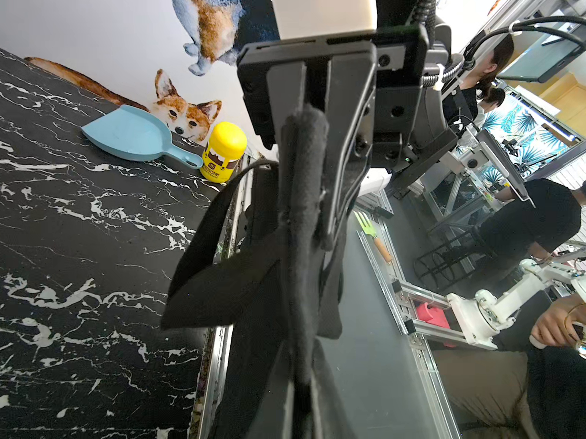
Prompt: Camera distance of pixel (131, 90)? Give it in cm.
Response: Approx. 57.3 centimeters.

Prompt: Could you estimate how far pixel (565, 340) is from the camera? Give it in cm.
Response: Approx. 60.1 centimeters.

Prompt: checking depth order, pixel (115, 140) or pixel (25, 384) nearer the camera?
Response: Pixel (25, 384).

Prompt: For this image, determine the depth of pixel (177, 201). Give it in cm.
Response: Approx. 48.8 centimeters.

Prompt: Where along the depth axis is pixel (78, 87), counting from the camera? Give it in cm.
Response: Approx. 51.0 centimeters.

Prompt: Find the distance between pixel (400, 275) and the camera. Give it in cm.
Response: Approx. 79.9 centimeters.

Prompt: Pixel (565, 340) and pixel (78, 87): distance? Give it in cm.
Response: Approx. 125.1 centimeters.

